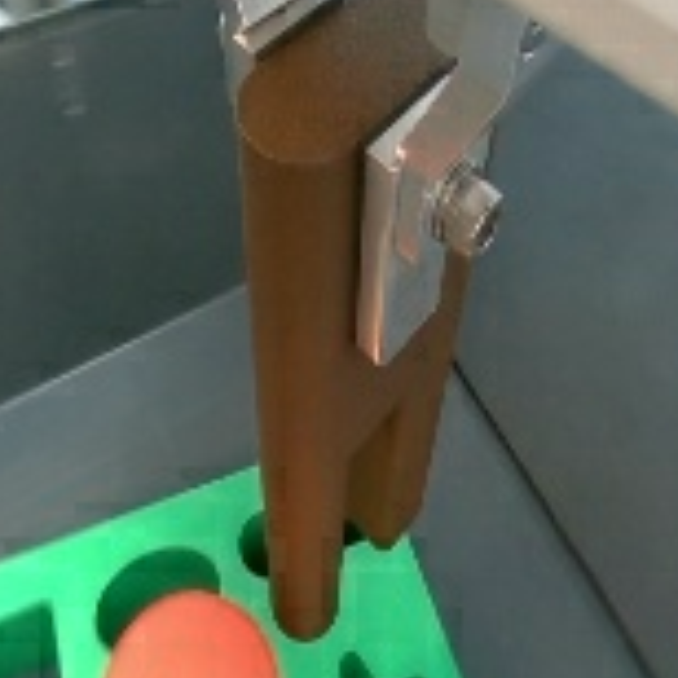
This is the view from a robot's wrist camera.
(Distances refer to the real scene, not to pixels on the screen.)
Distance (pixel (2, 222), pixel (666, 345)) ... 35.2 cm
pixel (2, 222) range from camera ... 35.9 cm
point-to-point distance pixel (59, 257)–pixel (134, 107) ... 7.6 cm
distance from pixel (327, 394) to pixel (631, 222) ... 28.3 cm
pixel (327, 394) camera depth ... 15.5 cm
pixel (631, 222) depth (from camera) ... 38.1 cm
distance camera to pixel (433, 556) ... 37.4 cm
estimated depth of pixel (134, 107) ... 37.6 cm
